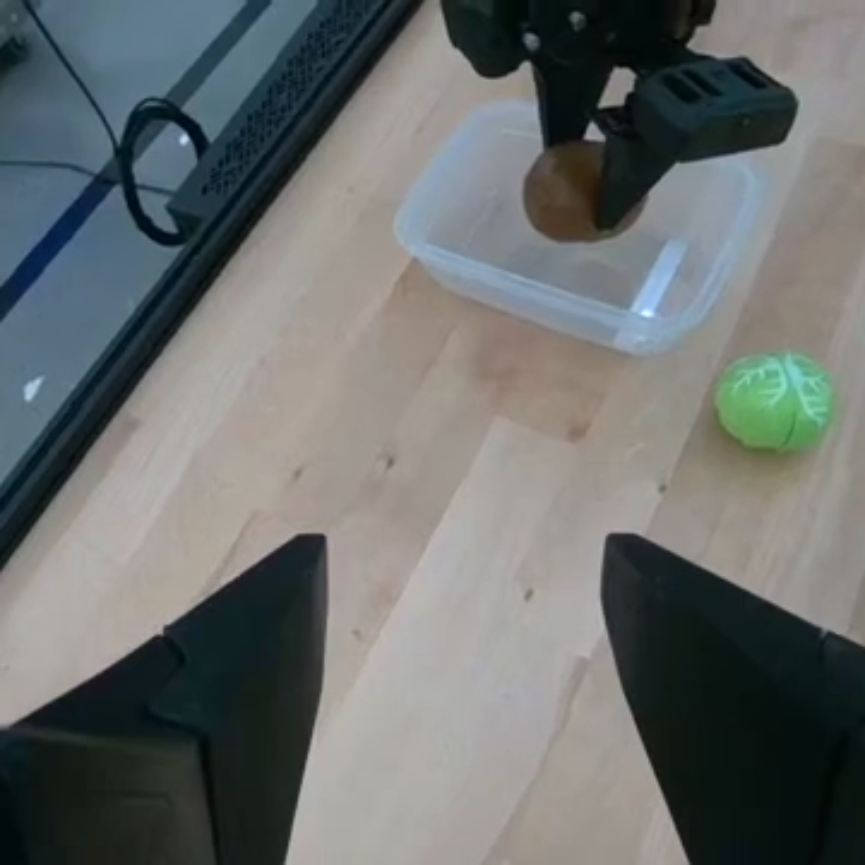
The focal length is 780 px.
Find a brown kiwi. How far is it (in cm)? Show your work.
Pixel: (563, 183)
Edges: (544, 151), (606, 240)
Apparent span = √((606 - 544)² + (240 - 151)²) = 108 px
Actual span ≈ 5.4 cm
Distance = focal length · actual span / apparent span = 780 · 5.4 / 108 = 39.0 cm
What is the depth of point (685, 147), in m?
0.288
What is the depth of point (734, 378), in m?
0.364
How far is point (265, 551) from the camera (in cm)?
40.2
